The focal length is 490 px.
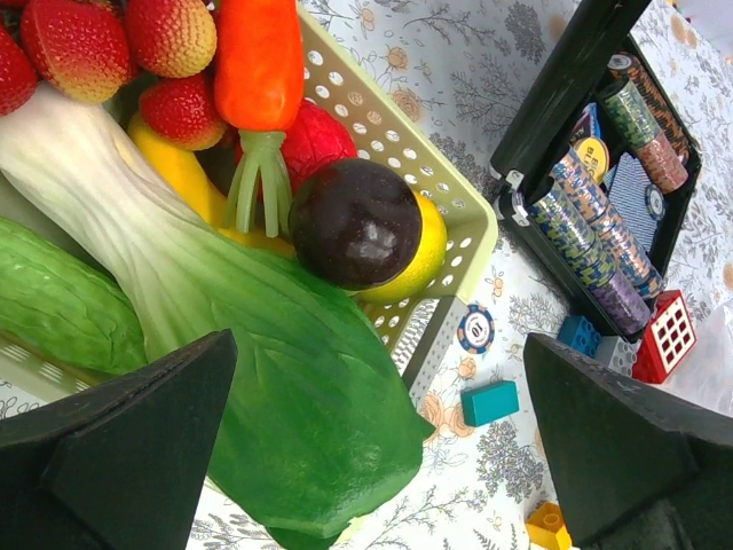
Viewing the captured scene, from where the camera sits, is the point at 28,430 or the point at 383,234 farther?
the point at 383,234

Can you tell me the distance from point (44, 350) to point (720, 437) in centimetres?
24.8

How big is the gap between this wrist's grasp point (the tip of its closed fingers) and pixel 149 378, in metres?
0.067

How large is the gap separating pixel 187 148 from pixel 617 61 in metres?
0.482

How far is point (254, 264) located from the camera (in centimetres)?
21.7

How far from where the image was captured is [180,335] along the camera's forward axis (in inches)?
7.93

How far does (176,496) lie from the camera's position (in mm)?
109

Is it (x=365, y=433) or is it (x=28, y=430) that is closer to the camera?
(x=28, y=430)

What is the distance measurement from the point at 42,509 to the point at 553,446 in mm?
106

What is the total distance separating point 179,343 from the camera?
202 millimetres

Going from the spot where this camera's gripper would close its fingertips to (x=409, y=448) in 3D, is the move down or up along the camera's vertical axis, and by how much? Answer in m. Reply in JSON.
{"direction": "down", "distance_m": 0.051}

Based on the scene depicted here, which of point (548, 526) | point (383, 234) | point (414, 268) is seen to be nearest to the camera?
point (383, 234)

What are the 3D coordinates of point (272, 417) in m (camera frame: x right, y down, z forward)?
(-0.036, 0.054, 0.189)

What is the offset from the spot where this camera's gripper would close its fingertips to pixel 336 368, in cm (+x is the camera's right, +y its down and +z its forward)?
(-1.6, 1.8, 5.5)

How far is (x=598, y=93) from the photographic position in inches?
19.94

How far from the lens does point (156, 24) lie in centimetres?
20.3

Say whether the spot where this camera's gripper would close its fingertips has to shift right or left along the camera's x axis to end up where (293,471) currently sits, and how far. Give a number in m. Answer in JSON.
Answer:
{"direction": "left", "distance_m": 0.031}

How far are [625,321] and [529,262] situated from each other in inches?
4.28

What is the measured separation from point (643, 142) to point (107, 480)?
22.55 inches

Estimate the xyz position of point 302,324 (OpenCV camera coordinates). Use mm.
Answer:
(-27, 21, 208)

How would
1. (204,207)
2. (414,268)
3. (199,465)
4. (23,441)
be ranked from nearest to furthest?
(23,441) → (199,465) → (204,207) → (414,268)

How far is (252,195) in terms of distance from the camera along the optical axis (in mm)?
237

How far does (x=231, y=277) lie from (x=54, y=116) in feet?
0.323

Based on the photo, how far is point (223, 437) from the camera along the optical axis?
7.36 inches

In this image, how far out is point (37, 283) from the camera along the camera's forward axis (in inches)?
8.20

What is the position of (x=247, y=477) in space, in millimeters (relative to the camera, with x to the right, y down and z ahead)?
(-44, 75, 184)

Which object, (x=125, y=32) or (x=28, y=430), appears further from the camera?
(x=125, y=32)
